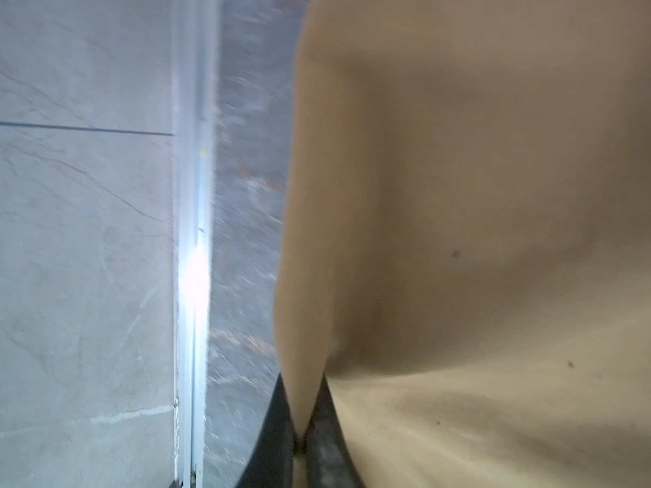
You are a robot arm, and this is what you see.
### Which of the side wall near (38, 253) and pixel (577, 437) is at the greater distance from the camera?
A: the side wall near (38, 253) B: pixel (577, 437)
A

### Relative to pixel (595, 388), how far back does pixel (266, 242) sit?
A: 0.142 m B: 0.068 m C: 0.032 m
B

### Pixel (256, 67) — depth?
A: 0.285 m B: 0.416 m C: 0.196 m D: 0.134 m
D

